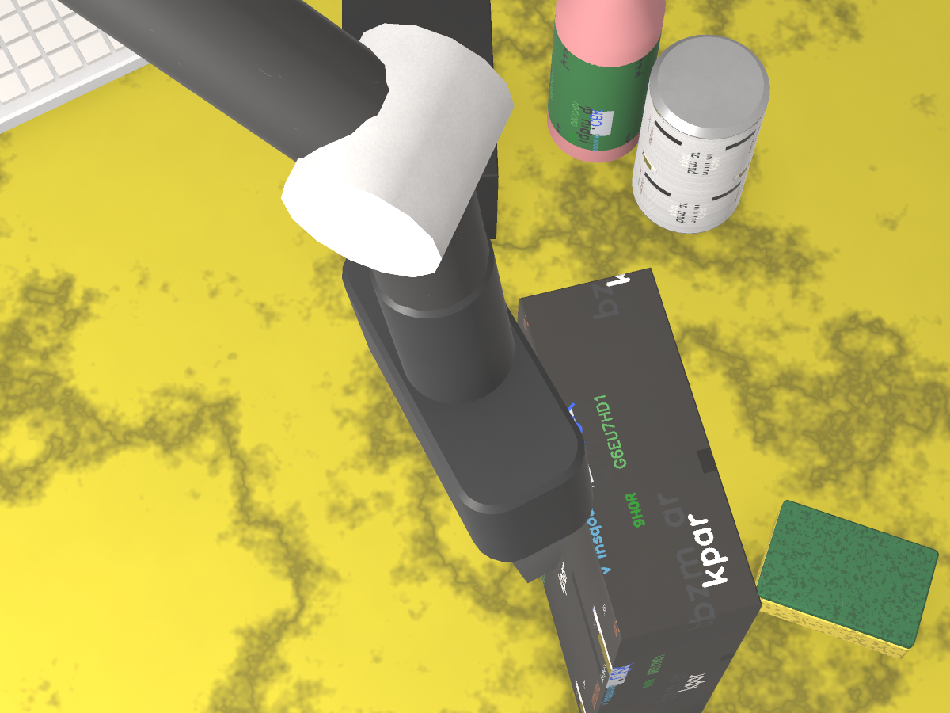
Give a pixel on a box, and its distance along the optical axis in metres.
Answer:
(653, 513), 0.798 metres

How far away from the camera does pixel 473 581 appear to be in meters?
1.015

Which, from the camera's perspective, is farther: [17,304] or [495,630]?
[17,304]

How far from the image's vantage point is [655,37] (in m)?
1.014

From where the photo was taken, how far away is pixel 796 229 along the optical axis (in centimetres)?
110.1

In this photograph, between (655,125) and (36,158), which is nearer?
(655,125)

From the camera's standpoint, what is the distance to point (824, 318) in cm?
107.8

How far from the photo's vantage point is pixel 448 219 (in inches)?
21.66

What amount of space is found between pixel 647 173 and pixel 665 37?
5.29 inches

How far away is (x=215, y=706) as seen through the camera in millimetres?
988

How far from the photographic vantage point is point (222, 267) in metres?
1.089

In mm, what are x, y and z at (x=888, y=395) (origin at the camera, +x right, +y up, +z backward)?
(239, -23, -1059)

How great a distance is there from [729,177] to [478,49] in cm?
16.2

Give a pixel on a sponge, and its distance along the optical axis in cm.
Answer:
(845, 579), 98.6 cm

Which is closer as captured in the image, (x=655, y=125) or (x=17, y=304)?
(x=655, y=125)

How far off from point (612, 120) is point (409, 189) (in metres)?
0.550

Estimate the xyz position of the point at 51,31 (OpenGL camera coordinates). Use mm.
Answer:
(-261, 201, -1132)

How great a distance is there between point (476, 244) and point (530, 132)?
531 mm

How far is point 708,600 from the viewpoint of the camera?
78.3 centimetres
